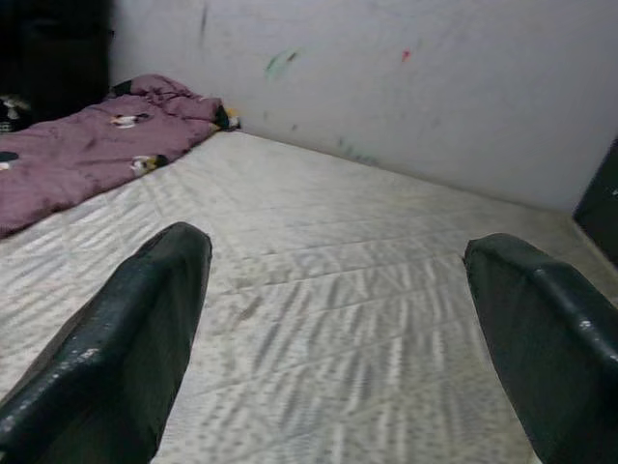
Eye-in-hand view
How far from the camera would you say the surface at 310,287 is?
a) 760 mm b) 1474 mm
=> a)
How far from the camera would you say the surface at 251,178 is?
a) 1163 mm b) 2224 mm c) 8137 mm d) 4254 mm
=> a)
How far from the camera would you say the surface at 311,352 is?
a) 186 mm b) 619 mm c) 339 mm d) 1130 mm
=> b)
